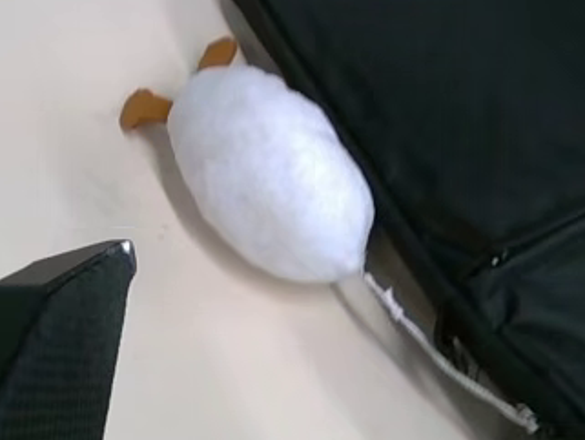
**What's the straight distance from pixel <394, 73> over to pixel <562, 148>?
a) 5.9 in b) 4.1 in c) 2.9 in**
c

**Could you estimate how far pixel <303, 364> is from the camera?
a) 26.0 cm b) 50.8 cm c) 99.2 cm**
a

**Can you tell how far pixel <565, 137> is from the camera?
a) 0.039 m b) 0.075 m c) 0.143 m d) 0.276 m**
d

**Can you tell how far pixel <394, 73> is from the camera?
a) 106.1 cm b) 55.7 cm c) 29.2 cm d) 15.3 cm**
c

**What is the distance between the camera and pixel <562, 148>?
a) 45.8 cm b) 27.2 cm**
b

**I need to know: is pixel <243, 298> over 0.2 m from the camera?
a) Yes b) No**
a

